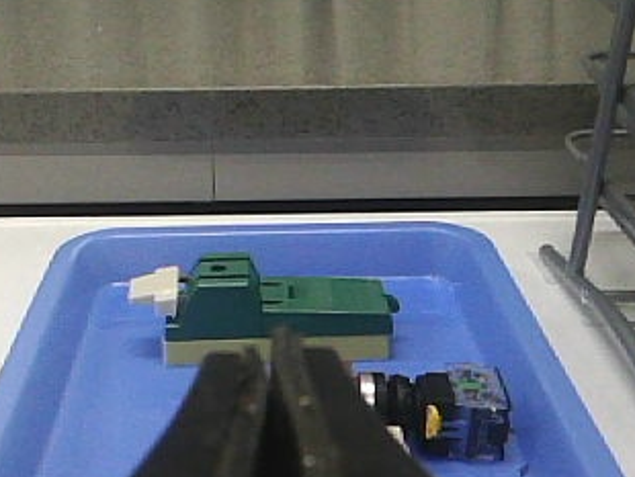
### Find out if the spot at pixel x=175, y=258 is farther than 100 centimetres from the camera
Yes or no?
no

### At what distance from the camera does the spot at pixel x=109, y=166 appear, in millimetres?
about 717 millimetres

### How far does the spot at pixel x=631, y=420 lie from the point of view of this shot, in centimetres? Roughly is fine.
about 49 centimetres

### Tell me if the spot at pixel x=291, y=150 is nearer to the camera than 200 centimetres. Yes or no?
yes

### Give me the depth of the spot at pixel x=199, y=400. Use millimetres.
about 104 millimetres

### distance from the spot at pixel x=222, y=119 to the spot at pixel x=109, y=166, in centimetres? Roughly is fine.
about 9 centimetres

